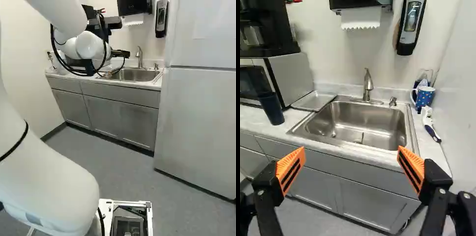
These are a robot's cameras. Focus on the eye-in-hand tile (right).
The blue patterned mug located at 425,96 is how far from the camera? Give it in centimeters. 71.7
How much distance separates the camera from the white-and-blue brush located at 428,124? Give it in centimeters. 64.1
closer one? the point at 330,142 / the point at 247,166 point at 330,142
